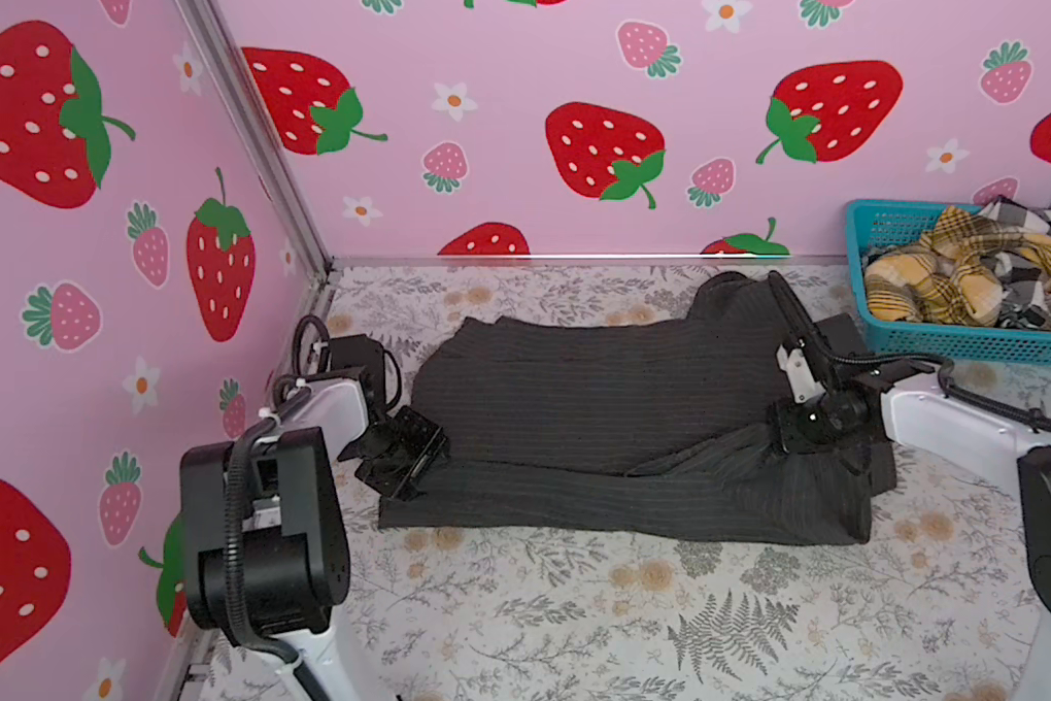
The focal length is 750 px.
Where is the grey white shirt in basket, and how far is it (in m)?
(1027, 299), 1.007 m
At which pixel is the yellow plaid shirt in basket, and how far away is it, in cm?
(940, 278), 107.3 cm
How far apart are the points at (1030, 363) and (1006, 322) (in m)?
0.09
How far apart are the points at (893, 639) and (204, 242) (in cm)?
96.6
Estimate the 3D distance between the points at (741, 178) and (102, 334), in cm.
83.6
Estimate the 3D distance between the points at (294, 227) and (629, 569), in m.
0.74
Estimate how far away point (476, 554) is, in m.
0.92
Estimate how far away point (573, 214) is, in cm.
119.6
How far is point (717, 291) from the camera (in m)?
1.16
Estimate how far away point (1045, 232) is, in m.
1.12
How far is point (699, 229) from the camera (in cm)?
121.9
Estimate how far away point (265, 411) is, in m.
0.57
